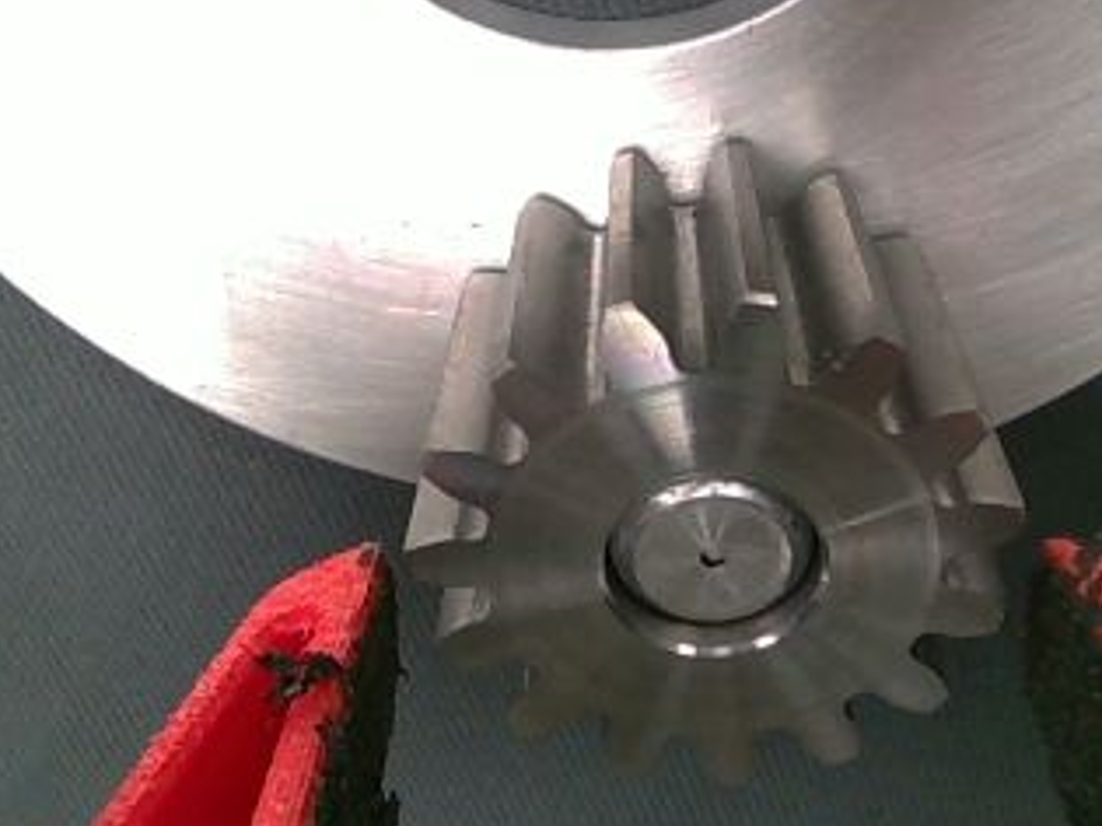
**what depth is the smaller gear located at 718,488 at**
8.7 cm

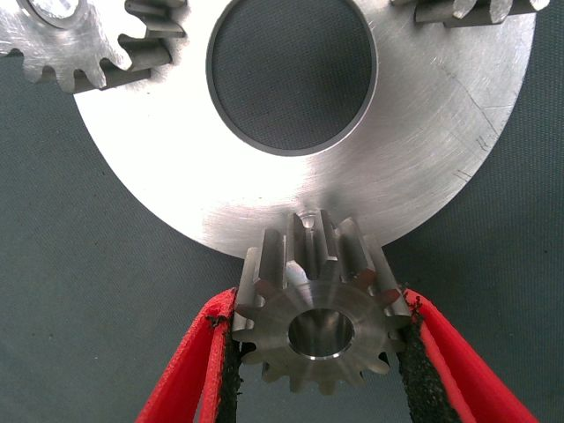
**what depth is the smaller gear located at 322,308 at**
7.6 cm

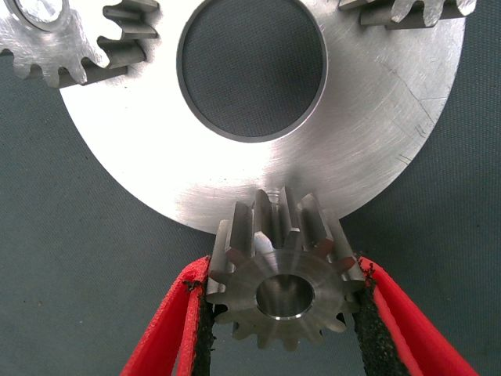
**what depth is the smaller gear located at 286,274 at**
7.6 cm

